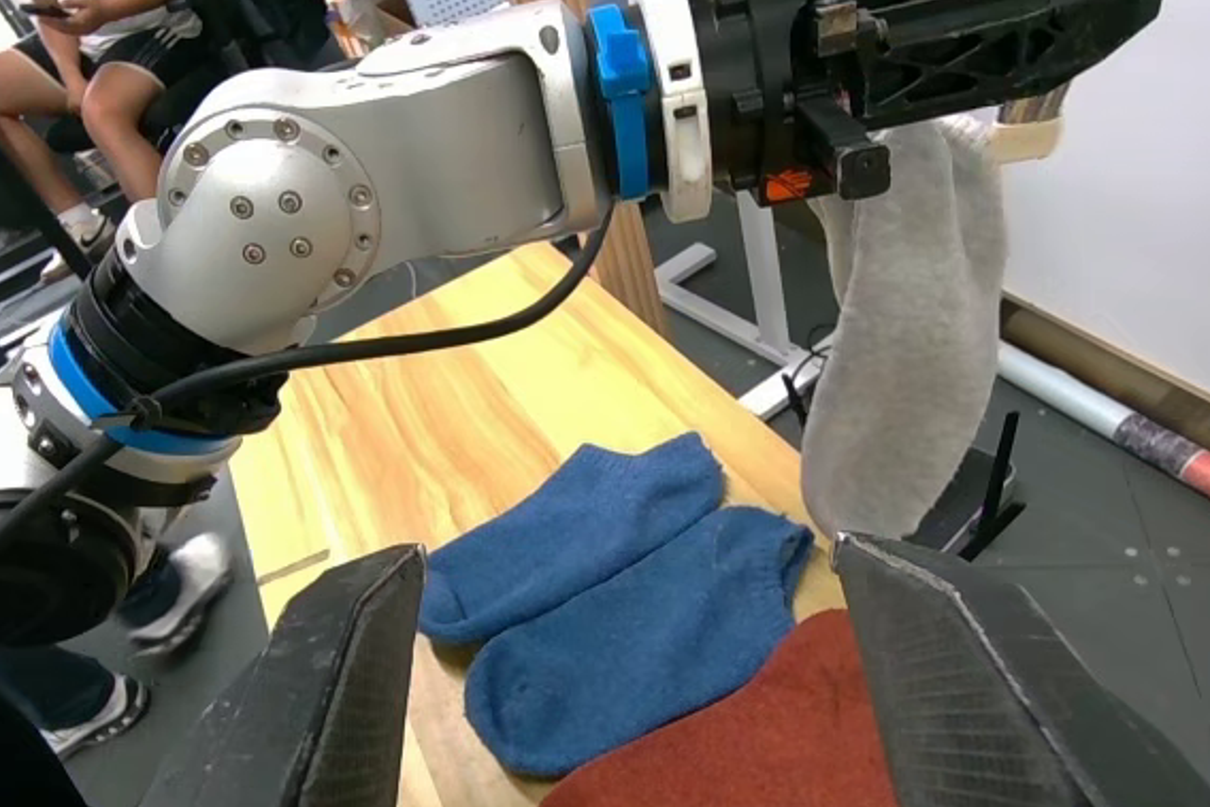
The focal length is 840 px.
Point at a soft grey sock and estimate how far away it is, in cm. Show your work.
Pixel: (917, 252)
Endpoints: (838, 329), (997, 335)
Size in pixels = sqrt((997 - 838)^2 + (335 - 329)^2) = 159 px
True size: about 5.5 cm
Depth = focal length * true size / size in pixels = 840 * 5.5 / 159 = 29.1 cm
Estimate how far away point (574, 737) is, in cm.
34.5
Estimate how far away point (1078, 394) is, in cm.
113.1
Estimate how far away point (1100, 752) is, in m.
0.061
